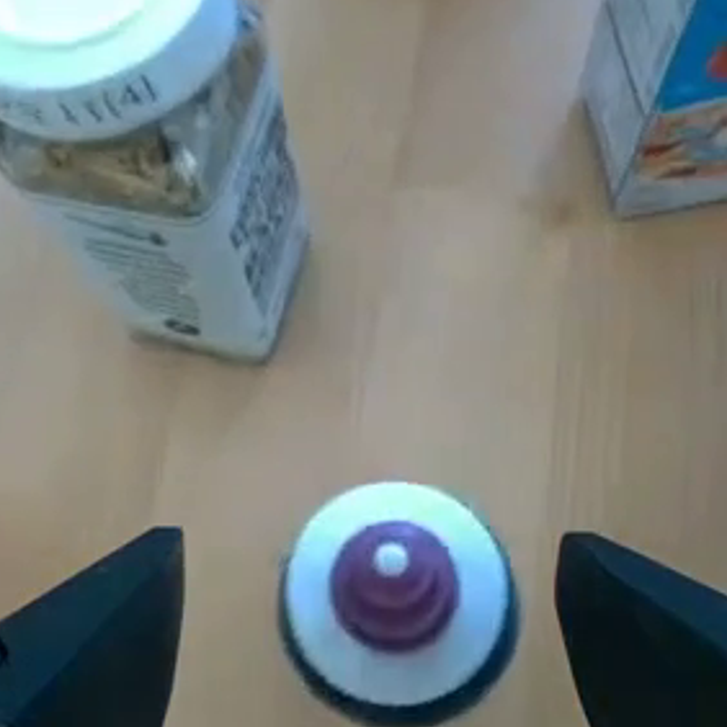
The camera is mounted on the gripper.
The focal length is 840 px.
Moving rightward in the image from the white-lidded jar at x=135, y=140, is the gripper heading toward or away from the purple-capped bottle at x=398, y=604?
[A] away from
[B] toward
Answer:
B
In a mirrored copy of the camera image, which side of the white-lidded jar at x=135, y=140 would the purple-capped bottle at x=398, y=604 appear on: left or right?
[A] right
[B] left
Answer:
B
